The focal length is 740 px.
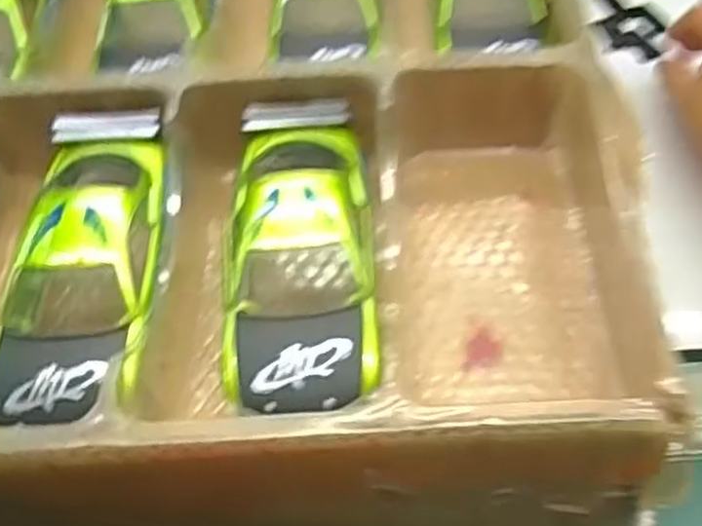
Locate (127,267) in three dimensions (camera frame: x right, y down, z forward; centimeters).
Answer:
(-7.5, 0.2, 26.2)

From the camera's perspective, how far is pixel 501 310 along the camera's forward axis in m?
0.27

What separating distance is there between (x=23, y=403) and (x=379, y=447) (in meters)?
0.12

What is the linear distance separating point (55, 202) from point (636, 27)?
40.6 centimetres

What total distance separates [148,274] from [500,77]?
0.502 ft

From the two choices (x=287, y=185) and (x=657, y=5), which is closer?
(x=287, y=185)

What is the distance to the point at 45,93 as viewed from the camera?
0.999 ft

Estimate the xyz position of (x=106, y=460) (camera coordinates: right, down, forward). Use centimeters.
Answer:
(-6.6, 5.4, 21.1)

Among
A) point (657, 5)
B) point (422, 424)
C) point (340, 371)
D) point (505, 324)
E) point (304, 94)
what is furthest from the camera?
point (657, 5)

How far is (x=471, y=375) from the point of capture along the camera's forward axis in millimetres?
251

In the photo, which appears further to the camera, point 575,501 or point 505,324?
point 505,324

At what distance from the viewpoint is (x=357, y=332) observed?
245 millimetres

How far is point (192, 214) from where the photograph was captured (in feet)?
0.97

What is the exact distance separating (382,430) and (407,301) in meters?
0.08

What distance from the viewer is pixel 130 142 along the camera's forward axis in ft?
0.99

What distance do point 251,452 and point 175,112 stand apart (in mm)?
141

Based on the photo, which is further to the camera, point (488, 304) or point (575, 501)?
point (488, 304)

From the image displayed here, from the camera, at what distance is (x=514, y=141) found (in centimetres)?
31.3

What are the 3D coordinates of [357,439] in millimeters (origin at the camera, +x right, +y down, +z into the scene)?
(2, 48, 203)

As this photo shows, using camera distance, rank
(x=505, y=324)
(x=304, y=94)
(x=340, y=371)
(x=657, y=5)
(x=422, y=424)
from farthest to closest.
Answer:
(x=657, y=5), (x=304, y=94), (x=505, y=324), (x=340, y=371), (x=422, y=424)

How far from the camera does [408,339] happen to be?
26.4 centimetres

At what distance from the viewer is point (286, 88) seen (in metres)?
0.29

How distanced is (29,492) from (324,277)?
121 mm
